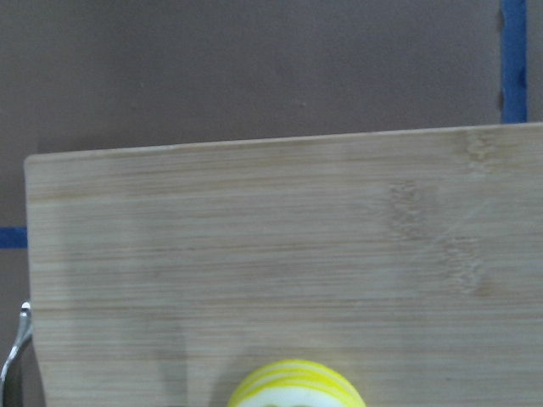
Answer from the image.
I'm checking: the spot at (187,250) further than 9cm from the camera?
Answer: Yes
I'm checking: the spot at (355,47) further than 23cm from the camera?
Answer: No
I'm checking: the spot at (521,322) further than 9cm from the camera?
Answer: Yes
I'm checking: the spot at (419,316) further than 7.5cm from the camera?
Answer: Yes
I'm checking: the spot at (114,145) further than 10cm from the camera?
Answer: Yes
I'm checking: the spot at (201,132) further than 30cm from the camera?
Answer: No
